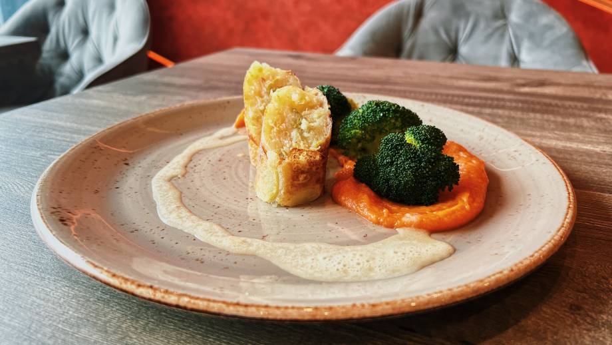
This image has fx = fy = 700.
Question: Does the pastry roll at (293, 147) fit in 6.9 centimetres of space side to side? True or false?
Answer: True

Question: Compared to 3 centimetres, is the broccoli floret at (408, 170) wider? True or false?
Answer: True

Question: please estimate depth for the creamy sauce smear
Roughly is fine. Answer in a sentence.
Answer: The camera is 32 centimetres from the creamy sauce smear.

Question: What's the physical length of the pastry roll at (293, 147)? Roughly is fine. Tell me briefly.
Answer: Best guess, 6 centimetres.

